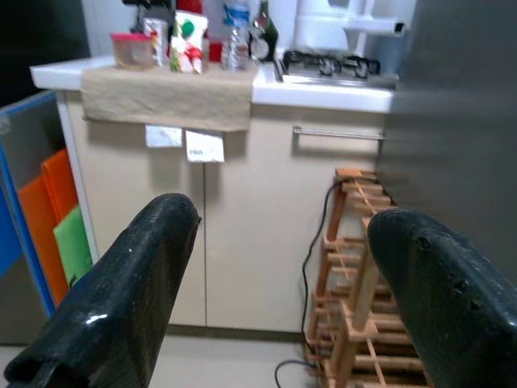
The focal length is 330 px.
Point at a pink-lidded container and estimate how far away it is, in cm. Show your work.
Pixel: (132, 48)
Endpoints: (114, 51), (153, 51)
Size in the image = 153 - 114 = 39 px
Physical size ≈ 7.4 cm
Distance from the camera = focal length * physical size / size in the image = 330 * 7.4 / 39 = 62.6 cm
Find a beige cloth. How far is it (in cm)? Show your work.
Pixel: (212, 100)
Endpoints: (82, 85), (250, 100)
Size in the image = sqrt((250 - 82)^2 + (100 - 85)^2) = 169 px
Physical size ≈ 31.8 cm
Distance from the camera = focal length * physical size / size in the image = 330 * 31.8 / 169 = 62.1 cm
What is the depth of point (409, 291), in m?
0.08
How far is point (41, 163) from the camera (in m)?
0.70
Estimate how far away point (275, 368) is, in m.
0.88
